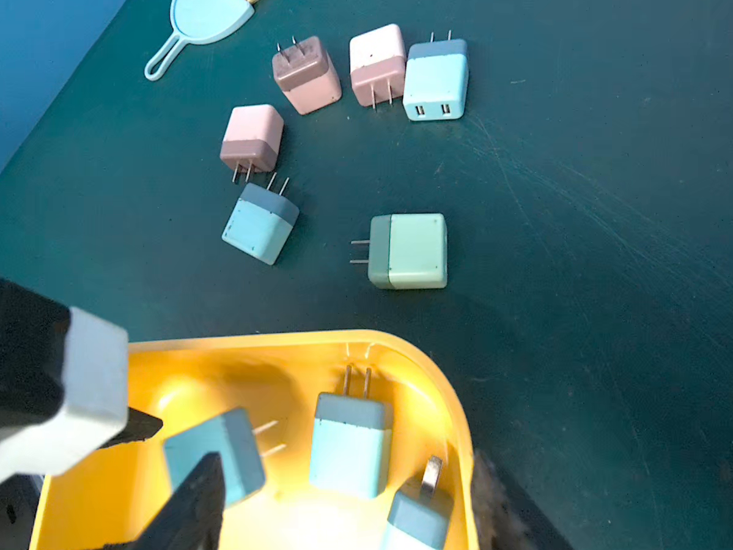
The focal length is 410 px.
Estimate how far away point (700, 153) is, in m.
0.235
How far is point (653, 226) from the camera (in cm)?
23.2
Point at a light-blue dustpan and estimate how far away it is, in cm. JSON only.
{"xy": [209, 13], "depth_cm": 43.0}
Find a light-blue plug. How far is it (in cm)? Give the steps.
Location: (438, 61)
Opposite edges: (405, 78), (467, 78)
Apparent size = 467 - 405 = 62 px
Actual size ≈ 4.2 cm
Depth = focal length * actual size / apparent size = 410 * 4.2 / 62 = 27.8 cm
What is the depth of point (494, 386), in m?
0.235
